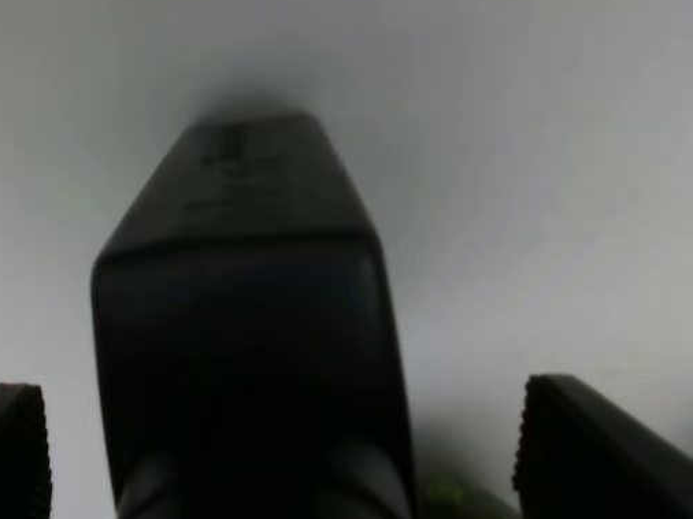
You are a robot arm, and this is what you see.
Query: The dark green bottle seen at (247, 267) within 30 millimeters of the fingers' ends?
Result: No
